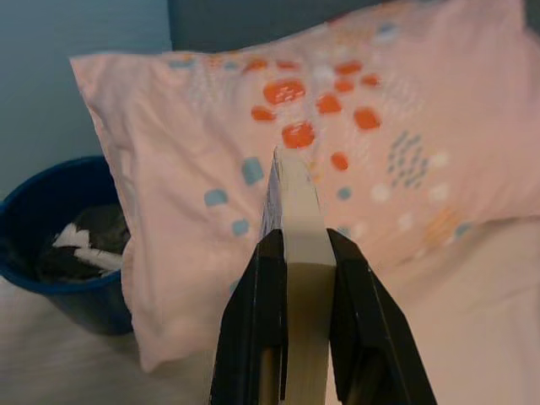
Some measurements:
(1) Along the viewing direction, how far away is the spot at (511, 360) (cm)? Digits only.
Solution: 32.1
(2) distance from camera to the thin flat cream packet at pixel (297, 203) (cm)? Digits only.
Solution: 11.1
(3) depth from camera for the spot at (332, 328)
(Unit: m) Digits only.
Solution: 0.084
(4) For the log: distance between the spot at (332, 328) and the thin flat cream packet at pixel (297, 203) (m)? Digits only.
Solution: 0.041
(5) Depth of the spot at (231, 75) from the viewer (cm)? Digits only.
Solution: 38.1
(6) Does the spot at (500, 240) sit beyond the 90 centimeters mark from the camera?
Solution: nope
